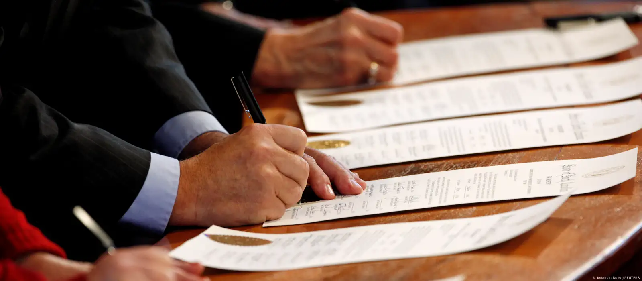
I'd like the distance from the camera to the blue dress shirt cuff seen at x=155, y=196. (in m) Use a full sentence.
Seen from the camera, the blue dress shirt cuff seen at x=155, y=196 lies at a depth of 0.852 meters.
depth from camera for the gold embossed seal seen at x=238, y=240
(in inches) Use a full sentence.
The gold embossed seal seen at x=238, y=240 appears at a camera distance of 32.0 inches.
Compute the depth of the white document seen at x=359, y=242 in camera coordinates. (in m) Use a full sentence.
The camera sees the white document seen at x=359, y=242 at a depth of 0.790 meters.
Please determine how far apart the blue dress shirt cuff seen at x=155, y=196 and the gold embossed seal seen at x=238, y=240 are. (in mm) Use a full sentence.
The actual distance between the blue dress shirt cuff seen at x=155, y=196 and the gold embossed seal seen at x=238, y=240 is close to 93 millimeters.
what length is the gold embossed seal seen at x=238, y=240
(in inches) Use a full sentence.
The longest side of the gold embossed seal seen at x=238, y=240 is approximately 2.2 inches.
